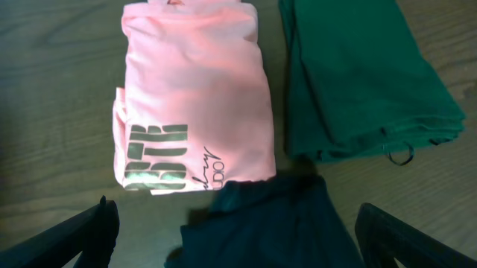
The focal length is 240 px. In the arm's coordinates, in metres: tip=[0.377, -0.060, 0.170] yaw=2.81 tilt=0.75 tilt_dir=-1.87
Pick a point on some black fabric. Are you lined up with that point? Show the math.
Black fabric: at (272, 226)
Going straight down, the gripper lands at: (241, 216)
Gap right in the image ≈ 0.031 m
Gap up in the image ≈ -0.010 m
Image right, in the arm's axes = (cos(yaw), sin(yaw)) = (cos(2.81), sin(2.81)) = (-0.946, 0.326)
Image up, in the arm's axes = (-sin(yaw), cos(yaw)) = (-0.326, -0.946)
Move = gap right × image right + gap up × image up = 0.031 × (-0.946, 0.326) + (-0.010) × (-0.326, -0.946) = (-0.026, 0.020) m
Goal = tip + move = (0.377, -0.060) + (-0.026, 0.020) = (0.351, -0.040) m
Distance to move = √((-0.026)² + 0.020²) = 0.033 m
Lined up (within 0.02 m)? 0.033 ≥ 0.02, so no
